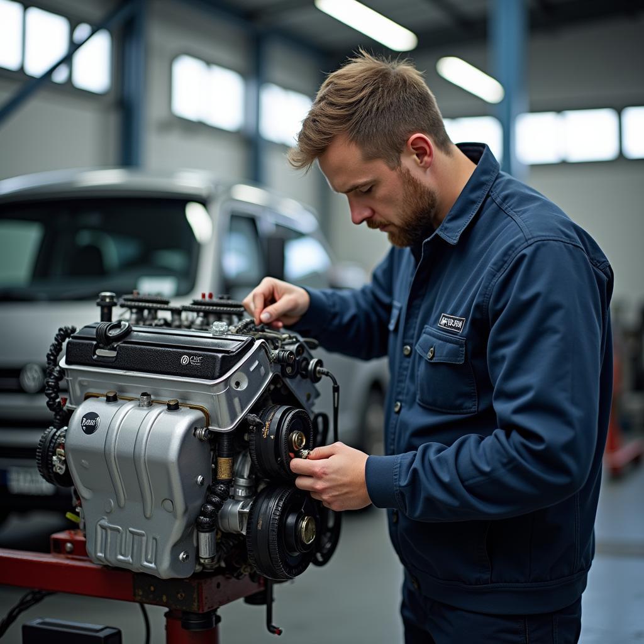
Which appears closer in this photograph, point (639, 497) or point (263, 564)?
point (263, 564)

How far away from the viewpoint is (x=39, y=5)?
8.46 m

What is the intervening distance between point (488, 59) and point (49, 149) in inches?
306

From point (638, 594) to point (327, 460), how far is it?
269cm

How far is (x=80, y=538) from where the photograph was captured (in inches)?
73.5

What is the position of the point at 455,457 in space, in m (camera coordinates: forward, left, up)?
(1.46, -0.25, -0.25)

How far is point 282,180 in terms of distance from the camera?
1320 centimetres

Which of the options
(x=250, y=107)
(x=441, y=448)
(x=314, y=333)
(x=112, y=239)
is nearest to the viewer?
(x=441, y=448)

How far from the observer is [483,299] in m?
1.54

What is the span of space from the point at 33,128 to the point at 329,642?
720 cm

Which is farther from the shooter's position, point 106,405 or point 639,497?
point 639,497

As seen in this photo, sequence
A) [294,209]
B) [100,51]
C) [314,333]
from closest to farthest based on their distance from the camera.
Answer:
[314,333] < [294,209] < [100,51]

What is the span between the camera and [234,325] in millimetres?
1947

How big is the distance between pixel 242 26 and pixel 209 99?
4.40ft

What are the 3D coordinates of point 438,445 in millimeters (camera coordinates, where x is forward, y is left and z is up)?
(1513, -223, -237)

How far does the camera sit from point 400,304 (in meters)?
2.02

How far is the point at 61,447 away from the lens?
1794 mm

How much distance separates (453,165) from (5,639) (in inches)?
98.8

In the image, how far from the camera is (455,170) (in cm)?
176

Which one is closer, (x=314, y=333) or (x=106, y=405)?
(x=106, y=405)

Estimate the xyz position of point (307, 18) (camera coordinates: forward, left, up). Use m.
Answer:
(12.37, 0.22, 4.75)

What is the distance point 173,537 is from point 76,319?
2.09 meters

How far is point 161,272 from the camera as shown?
12.4 feet
